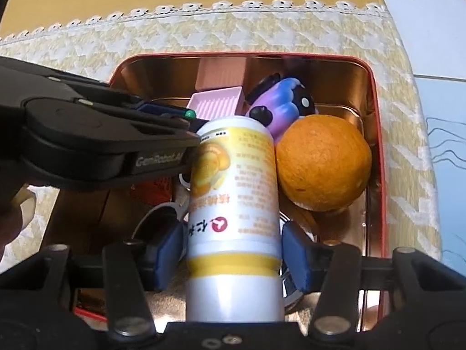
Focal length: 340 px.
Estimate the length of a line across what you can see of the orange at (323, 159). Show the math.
True size ~ 5.1 cm
Edge pixels: (323, 115), (323, 210)
Size in pixels = 210 - 115 = 95 px
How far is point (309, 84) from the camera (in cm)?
24.0
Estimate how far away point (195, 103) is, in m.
0.265
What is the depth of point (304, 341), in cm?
5.3
